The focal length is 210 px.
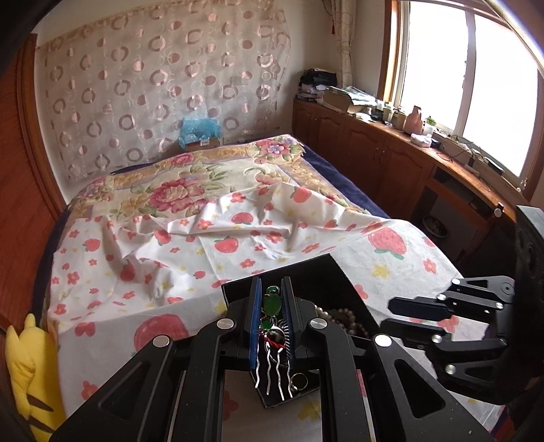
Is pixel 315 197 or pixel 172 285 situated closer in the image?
pixel 172 285

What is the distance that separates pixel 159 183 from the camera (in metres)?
0.95

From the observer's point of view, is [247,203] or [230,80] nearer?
[247,203]

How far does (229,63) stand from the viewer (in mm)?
1341

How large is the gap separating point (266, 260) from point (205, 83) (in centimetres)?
166.6

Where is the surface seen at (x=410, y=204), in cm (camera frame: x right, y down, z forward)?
(91.5, -17.8, 115.6)

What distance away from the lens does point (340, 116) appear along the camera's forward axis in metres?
1.44

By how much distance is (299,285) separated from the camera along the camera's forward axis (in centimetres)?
23.4

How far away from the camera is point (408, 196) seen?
45.12 inches

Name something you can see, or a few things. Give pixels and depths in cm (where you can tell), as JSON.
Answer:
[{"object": "box", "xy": [306, 272], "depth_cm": 23.0}, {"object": "green-bead chain", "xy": [272, 304]}, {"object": "yellow plush toy", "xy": [27, 367]}, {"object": "rumpled floral cover", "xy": [190, 190], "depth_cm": 90.6}]

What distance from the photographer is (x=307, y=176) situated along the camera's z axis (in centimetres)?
102.6

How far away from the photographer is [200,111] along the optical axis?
1568 mm

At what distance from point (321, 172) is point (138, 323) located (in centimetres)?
105.3

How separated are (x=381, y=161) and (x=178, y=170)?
1.30 metres

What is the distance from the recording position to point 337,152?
161.7 centimetres

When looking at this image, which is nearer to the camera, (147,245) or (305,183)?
(147,245)

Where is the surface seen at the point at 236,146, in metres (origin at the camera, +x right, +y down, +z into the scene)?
(-0.217, -0.522, 1.204)

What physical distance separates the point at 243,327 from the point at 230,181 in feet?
3.11
